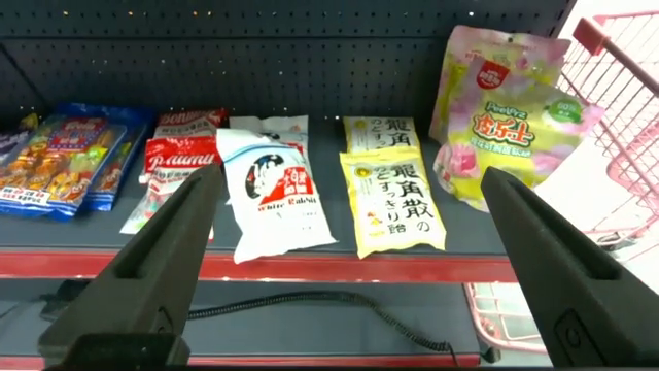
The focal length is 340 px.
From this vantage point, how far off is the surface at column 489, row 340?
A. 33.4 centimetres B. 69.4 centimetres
B. 69.4 centimetres
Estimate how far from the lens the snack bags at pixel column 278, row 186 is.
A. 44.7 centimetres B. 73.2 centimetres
A. 44.7 centimetres
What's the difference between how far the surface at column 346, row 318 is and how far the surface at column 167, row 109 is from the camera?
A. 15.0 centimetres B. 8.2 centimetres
A. 15.0 centimetres
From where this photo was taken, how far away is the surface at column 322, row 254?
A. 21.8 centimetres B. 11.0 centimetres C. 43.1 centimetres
C. 43.1 centimetres
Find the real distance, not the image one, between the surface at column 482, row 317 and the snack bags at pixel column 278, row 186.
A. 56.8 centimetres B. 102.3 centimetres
A. 56.8 centimetres
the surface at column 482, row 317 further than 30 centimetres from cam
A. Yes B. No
A. Yes
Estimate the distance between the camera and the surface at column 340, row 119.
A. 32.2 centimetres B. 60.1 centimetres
B. 60.1 centimetres
